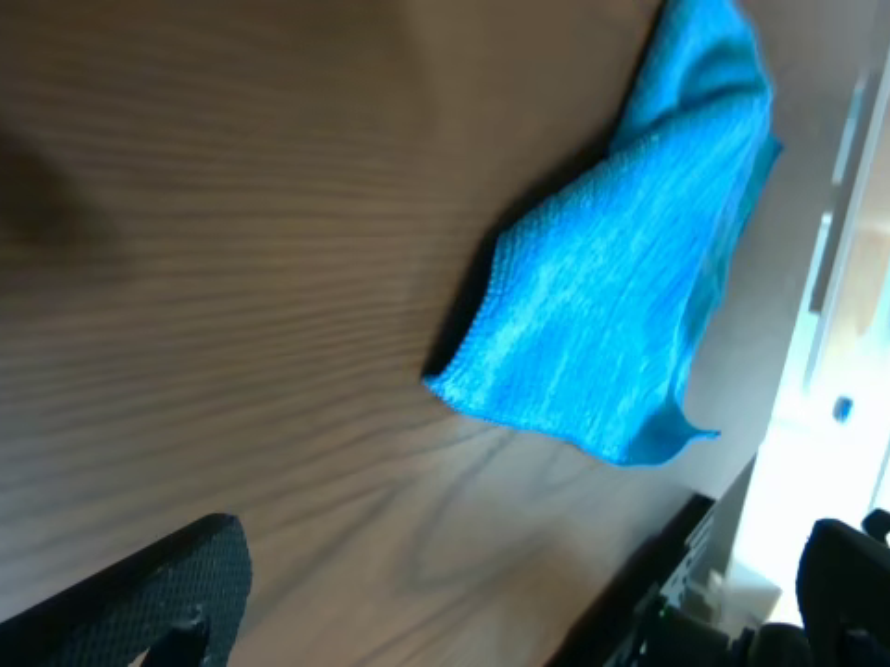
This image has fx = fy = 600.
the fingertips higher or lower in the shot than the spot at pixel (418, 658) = higher
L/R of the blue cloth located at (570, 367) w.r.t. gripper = right
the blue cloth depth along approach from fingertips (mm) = 193
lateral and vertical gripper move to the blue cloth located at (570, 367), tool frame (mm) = 26 to the right and 76 down
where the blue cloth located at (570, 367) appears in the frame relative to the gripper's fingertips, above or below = above
